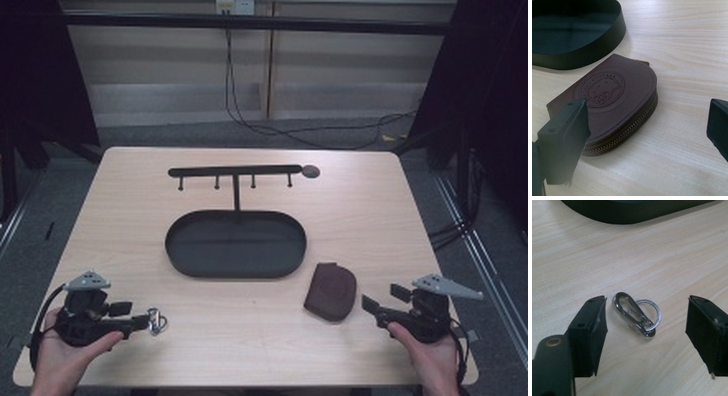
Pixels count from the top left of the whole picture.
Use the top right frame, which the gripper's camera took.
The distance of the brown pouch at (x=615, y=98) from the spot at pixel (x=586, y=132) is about 2.8 inches.
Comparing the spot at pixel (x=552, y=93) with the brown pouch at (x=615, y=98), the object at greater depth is the spot at pixel (x=552, y=93).
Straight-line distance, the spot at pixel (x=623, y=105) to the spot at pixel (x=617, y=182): 2.5 inches.
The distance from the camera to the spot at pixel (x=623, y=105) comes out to 6.3 inches.
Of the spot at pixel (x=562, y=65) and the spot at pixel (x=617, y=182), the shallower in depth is the spot at pixel (x=617, y=182).
